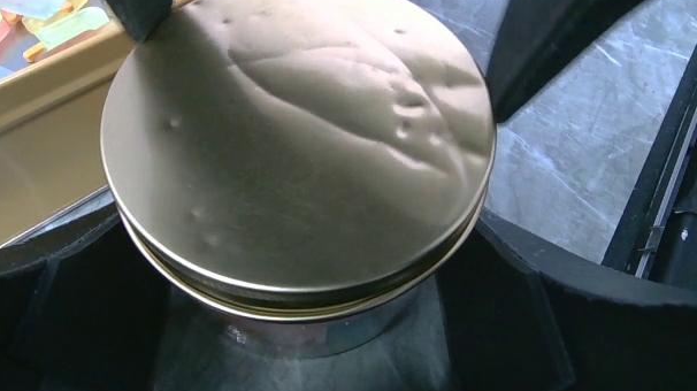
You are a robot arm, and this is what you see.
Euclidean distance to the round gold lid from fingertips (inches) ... 2.5
